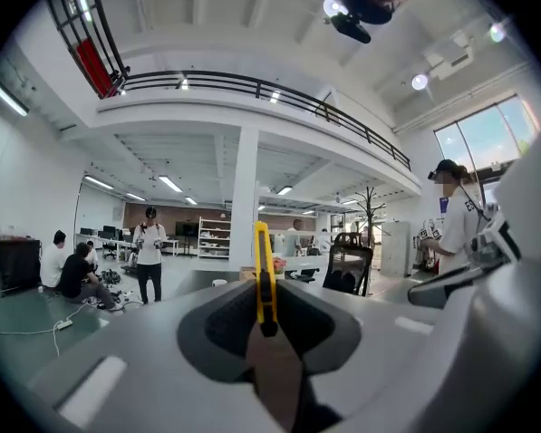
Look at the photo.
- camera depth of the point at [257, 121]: 1.42 m
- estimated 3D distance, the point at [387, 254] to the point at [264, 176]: 4.58 m
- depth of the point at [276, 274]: 0.89 m
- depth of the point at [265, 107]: 1.38 m
